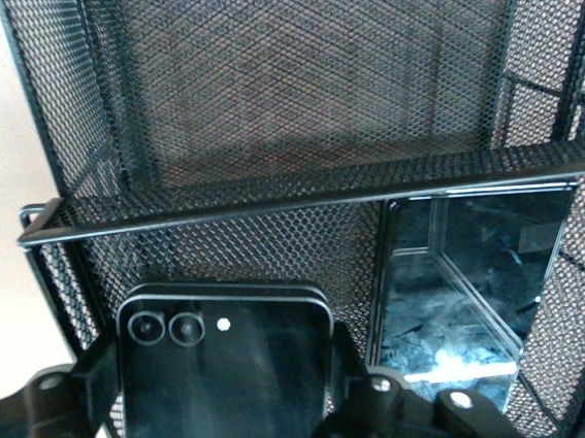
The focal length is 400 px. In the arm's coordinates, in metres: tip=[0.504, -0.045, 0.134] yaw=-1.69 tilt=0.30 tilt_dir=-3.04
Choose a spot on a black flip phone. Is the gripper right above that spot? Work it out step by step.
Black flip phone: pixel (225, 366)
Spot straight below the gripper: (231, 337)
Gap right in the image ≈ -0.003 m
Gap up in the image ≈ 0.007 m, after correcting for the viewing angle (in raw pixels, the point is below the landing spot)
Image right, in the arm's axes = (cos(yaw), sin(yaw)) = (cos(-1.69), sin(-1.69)) = (-0.119, -0.993)
Image up, in the arm's axes = (-sin(yaw), cos(yaw)) = (0.993, -0.119)
Move = gap right · image right + gap up · image up = -0.003 · (-0.119, -0.993) + 0.007 · (0.993, -0.119) = (0.007, 0.002) m
Target = tip + move = (0.504, -0.045) + (0.007, 0.002) = (0.511, -0.043) m
Length of the move = √(0.007² + 0.002²) = 0.007 m
Lined up (within 0.02 m)? 0.007 < 0.02, so yes
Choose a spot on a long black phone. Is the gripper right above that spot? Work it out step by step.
Long black phone: pixel (460, 294)
Spot straight below the gripper: (231, 337)
Gap right in the image ≈ 0.094 m
Gap up in the image ≈ 0.016 m
Image right, in the arm's axes = (cos(yaw), sin(yaw)) = (cos(-1.69), sin(-1.69)) = (-0.119, -0.993)
Image up, in the arm's axes = (-sin(yaw), cos(yaw)) = (0.993, -0.119)
Move = gap right · image right + gap up · image up = 0.094 · (-0.119, -0.993) + 0.016 · (0.993, -0.119) = (0.005, -0.095) m
Target = tip + move = (0.504, -0.045) + (0.005, -0.095) = (0.509, -0.140) m
Length of the move = √(0.005² + (-0.095)²) = 0.095 m
Lined up (within 0.02 m)? 0.095 ≥ 0.02, so no
